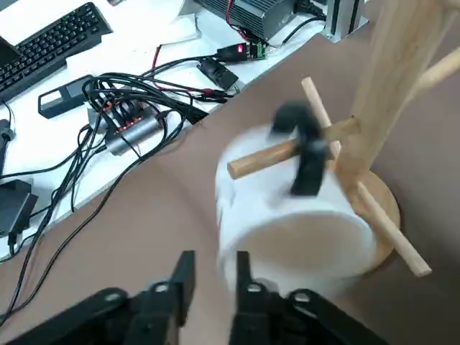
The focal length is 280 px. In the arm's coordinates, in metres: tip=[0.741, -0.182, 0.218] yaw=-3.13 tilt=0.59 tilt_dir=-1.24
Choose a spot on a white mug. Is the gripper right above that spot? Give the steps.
White mug: pixel (305, 242)
Going straight down, the gripper lands at: (225, 271)
Error right in the picture ≈ 0.051 m
Error up in the picture ≈ 0.020 m
Picture right, in the arm's axes = (cos(yaw), sin(yaw)) = (cos(-3.13), sin(-3.13)) = (-1.000, -0.012)
Picture up, in the arm's axes = (-sin(yaw), cos(yaw)) = (0.012, -1.000)
Move = error right × picture right + error up × picture up = 0.051 × (-1.000, -0.012) + 0.020 × (0.012, -1.000) = (-0.051, -0.021) m
Goal = tip + move = (0.741, -0.182) + (-0.051, -0.021) = (0.690, -0.203) m
Distance to move = √((-0.051)² + (-0.021)²) = 0.055 m
Lined up (within 0.02 m)? 0.055 ≥ 0.02, so no
